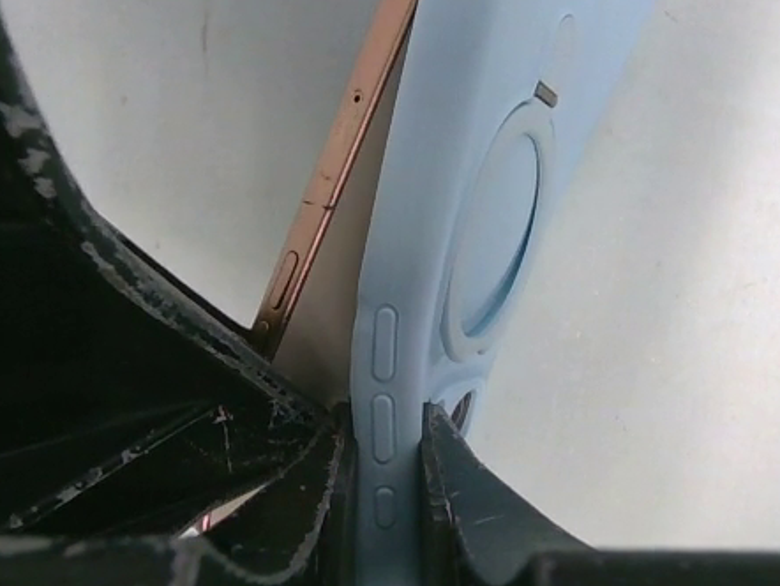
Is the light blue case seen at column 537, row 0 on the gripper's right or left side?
Right, I think.
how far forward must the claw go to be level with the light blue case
2.9 cm.
